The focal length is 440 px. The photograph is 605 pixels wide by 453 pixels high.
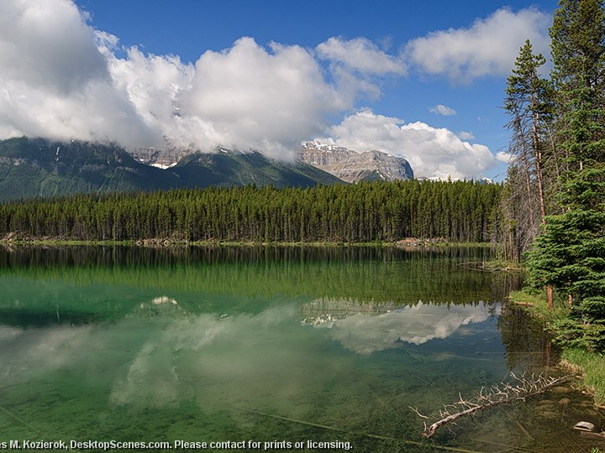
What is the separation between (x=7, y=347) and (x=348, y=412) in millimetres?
19436

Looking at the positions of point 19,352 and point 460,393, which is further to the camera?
point 19,352

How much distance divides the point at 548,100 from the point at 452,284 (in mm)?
22254

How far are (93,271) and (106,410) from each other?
55651mm

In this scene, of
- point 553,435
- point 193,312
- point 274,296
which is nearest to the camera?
point 553,435

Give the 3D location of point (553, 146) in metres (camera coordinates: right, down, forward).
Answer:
(15.29, -4.91, 27.96)

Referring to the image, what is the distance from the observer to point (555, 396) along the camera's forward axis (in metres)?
16.2

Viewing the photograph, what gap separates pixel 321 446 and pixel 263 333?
14.4 m

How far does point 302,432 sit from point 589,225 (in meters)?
15.7

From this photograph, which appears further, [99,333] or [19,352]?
[99,333]

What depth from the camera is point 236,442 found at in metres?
12.8

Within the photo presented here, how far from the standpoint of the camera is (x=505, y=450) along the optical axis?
12.4 m

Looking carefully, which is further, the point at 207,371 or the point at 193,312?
the point at 193,312

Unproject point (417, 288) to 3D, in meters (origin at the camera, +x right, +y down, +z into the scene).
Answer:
(11.51, 6.25, 45.34)

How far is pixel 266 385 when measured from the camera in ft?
57.5

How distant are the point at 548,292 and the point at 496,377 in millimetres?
15178

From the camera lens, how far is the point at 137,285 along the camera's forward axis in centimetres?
4871

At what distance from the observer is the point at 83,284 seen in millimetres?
49479

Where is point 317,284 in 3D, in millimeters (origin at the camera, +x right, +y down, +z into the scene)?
(1552, 6474, 48942)

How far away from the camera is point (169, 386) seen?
17401 millimetres

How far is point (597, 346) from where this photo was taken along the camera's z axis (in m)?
19.7

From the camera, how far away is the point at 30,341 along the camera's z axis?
2437 cm

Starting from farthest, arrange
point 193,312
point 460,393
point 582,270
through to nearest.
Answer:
point 193,312 → point 582,270 → point 460,393
